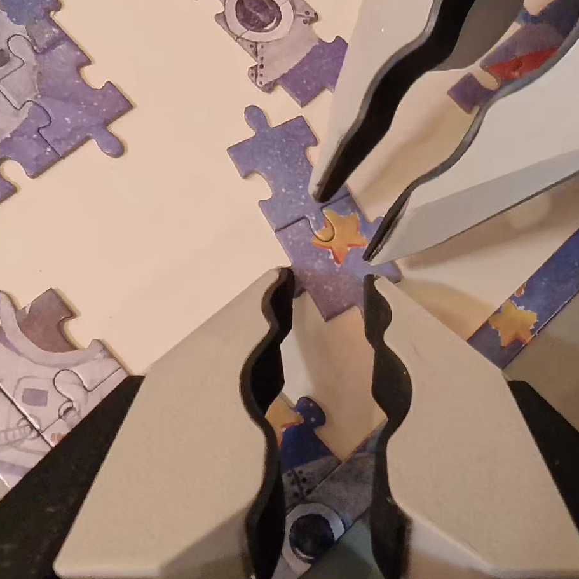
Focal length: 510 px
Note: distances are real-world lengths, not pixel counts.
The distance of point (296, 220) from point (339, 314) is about 0.033 m.
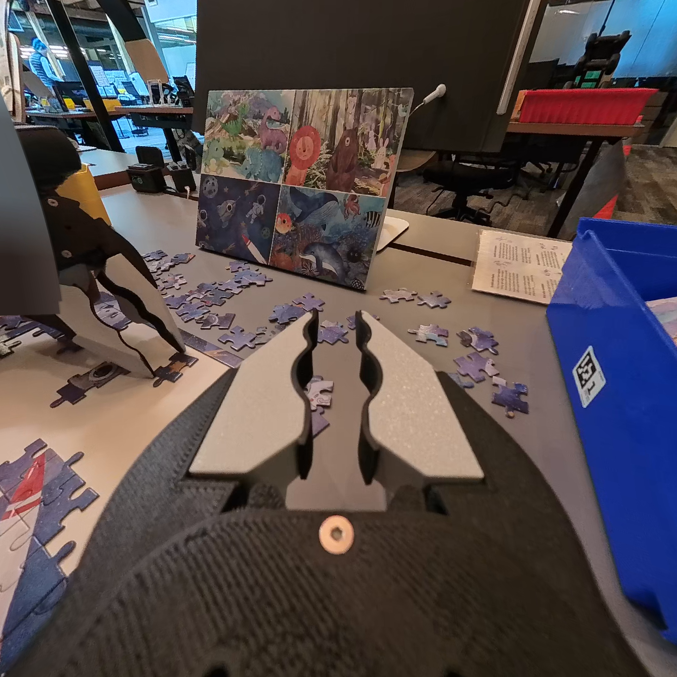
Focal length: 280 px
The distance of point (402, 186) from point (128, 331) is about 3.630 m.
